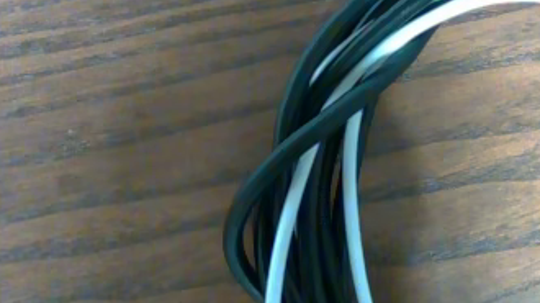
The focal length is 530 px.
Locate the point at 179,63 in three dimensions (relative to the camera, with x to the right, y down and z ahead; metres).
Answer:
(-0.021, -0.022, 0.136)

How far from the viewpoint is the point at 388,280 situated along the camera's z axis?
0.127m

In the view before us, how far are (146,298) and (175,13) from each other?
0.069 m

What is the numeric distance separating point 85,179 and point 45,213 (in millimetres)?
12

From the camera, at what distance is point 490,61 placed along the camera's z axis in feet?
0.439

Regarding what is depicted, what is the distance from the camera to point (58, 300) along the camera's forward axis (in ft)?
0.425

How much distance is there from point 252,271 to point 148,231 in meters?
0.028

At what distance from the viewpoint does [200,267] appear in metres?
0.129

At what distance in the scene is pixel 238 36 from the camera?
0.449 feet

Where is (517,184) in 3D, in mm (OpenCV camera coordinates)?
(64, 8, 129)

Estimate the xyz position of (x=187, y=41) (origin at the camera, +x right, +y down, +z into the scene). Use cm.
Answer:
(-2.0, -2.7, 13.7)

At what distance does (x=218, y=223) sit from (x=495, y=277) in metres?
0.070

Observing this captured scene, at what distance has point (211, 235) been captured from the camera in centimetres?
13.0

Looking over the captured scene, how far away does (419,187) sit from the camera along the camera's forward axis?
13.0cm

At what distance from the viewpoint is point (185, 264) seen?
0.130 metres

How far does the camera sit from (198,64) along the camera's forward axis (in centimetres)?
13.6

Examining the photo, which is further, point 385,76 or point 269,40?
point 269,40

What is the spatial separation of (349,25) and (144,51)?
2.04 inches

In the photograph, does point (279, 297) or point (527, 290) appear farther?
point (527, 290)

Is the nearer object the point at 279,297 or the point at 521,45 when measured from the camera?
the point at 279,297
